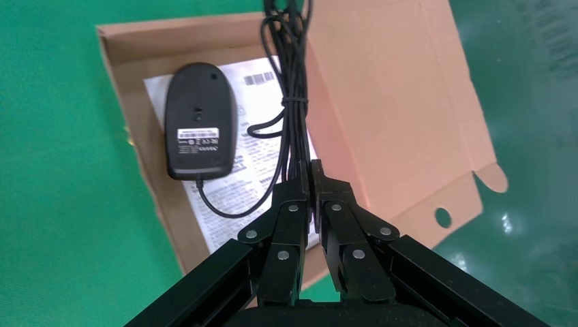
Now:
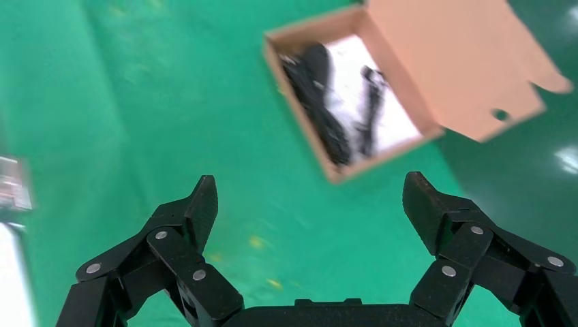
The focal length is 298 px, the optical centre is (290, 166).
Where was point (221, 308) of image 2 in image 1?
on the gripper
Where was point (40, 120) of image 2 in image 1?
out of view
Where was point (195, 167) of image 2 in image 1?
out of view
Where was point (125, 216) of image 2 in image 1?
out of view
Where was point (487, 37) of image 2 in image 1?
[474, 137]
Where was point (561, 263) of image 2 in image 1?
on the gripper
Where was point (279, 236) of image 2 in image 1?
out of view
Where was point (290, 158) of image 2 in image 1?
hidden
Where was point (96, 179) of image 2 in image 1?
out of view
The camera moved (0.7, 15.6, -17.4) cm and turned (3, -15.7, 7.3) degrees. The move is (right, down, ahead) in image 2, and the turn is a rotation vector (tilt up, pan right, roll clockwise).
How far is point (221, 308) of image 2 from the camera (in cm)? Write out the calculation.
Match in image 1: it moves with the camera, so can't triangulate
Depth ≈ 7.2 cm
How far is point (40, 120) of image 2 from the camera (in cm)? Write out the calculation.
Match in image 1: out of view, so can't triangulate
Depth ≈ 37.5 cm
